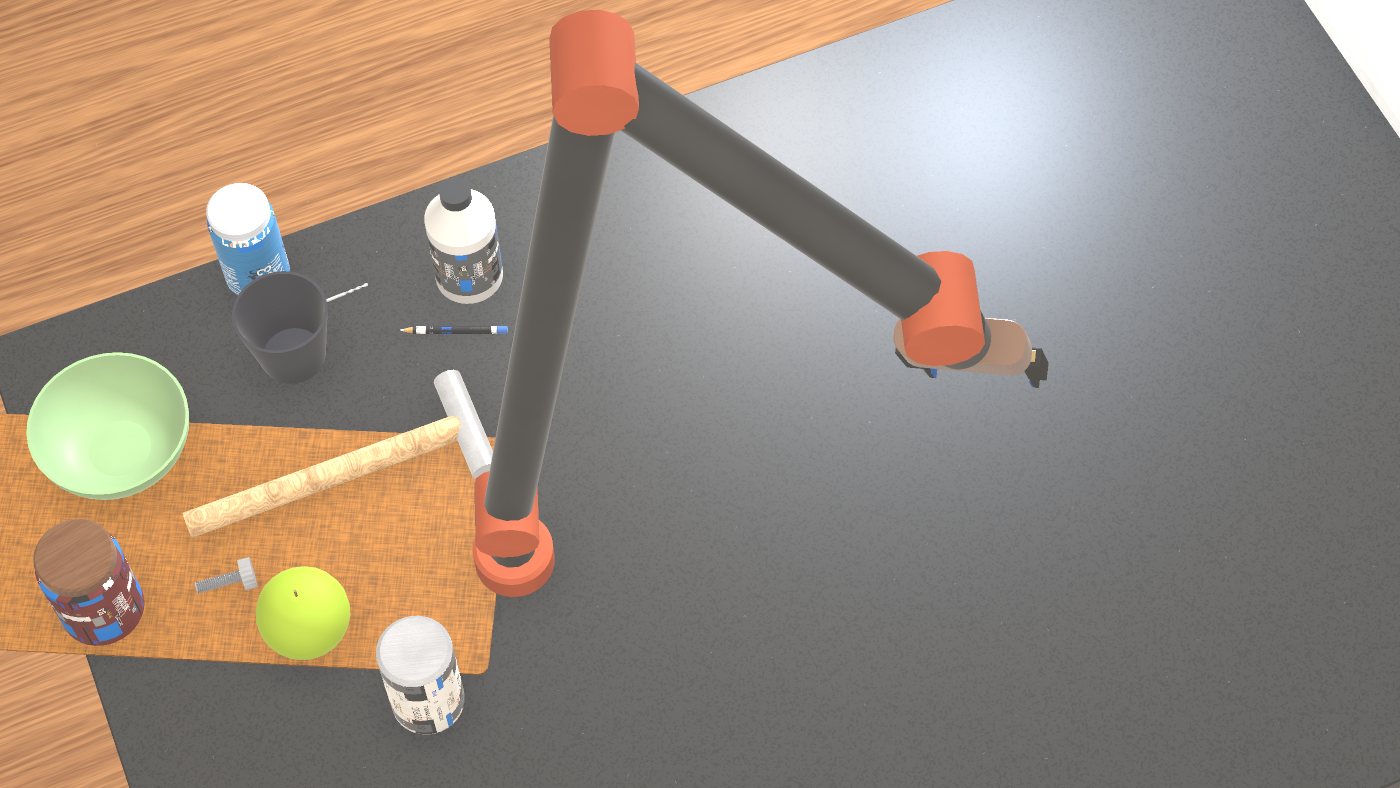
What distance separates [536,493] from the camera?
7.061 feet

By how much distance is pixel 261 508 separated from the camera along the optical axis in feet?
7.38

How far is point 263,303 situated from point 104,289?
87.6cm

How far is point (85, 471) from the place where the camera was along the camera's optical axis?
228.1cm

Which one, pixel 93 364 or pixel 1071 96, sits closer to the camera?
pixel 93 364

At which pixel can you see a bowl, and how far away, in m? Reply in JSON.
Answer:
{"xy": [108, 425], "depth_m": 2.307}

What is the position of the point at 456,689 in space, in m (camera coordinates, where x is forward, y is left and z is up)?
(2.118, 0.215, -0.260)

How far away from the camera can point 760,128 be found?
2478 mm

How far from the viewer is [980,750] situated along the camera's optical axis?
2.15 m

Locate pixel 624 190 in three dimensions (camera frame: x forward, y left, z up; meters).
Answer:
(2.442, 0.077, 0.207)

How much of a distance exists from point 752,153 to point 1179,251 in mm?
905

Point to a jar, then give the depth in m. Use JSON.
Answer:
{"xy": [245, 235], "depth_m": 2.280}

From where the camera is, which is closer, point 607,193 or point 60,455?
point 60,455

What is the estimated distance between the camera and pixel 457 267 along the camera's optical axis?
231.9 cm

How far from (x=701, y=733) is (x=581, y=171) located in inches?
27.24

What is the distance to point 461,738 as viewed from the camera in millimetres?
2158

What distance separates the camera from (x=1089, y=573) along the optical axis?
2.23 m

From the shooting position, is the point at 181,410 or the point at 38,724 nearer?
the point at 181,410

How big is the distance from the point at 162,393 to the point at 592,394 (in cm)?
41.1
